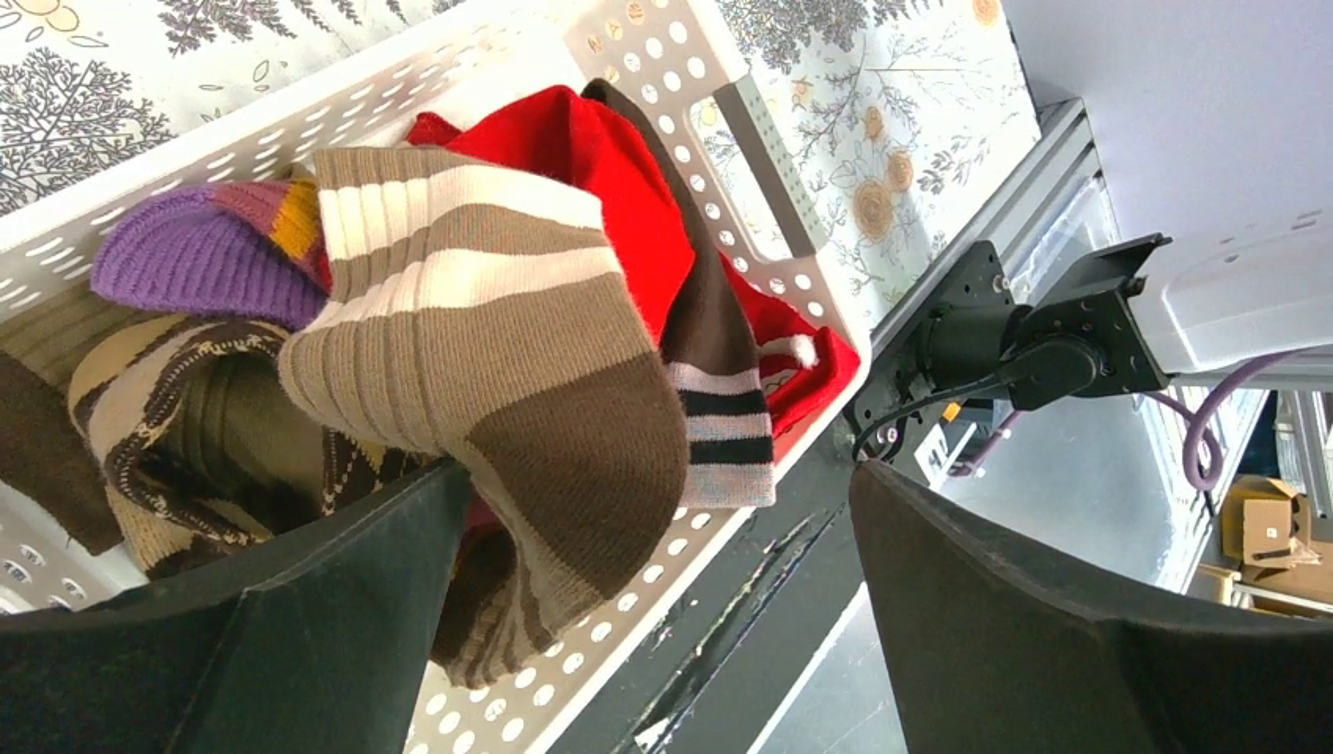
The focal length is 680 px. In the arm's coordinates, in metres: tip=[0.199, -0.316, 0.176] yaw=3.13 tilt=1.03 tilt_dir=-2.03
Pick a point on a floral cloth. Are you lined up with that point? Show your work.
Floral cloth: pixel (885, 74)
Spot straight below the gripper: (660, 469)
Offset right in the picture ≈ 0.292 m
Offset up in the picture ≈ 0.228 m
Picture right, in the arm's axes = (cos(yaw), sin(yaw)) = (cos(3.13), sin(3.13)) = (-1.000, 0.012)
Picture up, in the arm's axes = (-sin(yaw), cos(yaw)) = (-0.012, -1.000)
Move = offset right * picture right + offset up * picture up = 0.292 * (-1.000, 0.012) + 0.228 * (-0.012, -1.000) = (-0.295, -0.224) m
Target = tip + move = (0.199, -0.316) + (-0.295, -0.224) = (-0.096, -0.540) m
Distance to move = sqrt((-0.295)^2 + (-0.224)^2) = 0.370 m
Lined up (within 0.02 m)? 0.370 >= 0.02, so no
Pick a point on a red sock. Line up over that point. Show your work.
Red sock: pixel (552, 134)
Spot straight below the gripper: (660, 469)
Offset right in the picture ≈ 0.013 m, ignoring height (the point only appears left of the landing spot because of the viewpoint)
Offset up in the picture ≈ 0.101 m
Picture right, in the arm's axes = (cos(yaw), sin(yaw)) = (cos(3.13), sin(3.13)) = (-1.000, 0.012)
Picture up, in the arm's axes = (-sin(yaw), cos(yaw)) = (-0.012, -1.000)
Move = offset right * picture right + offset up * picture up = 0.013 * (-1.000, 0.012) + 0.101 * (-0.012, -1.000) = (-0.014, -0.101) m
Target = tip + move = (0.199, -0.316) + (-0.014, -0.101) = (0.185, -0.417) m
Distance to move = sqrt((-0.014)^2 + (-0.101)^2) = 0.102 m
Lined up already (within 0.02 m)? 0.102 >= 0.02, so no
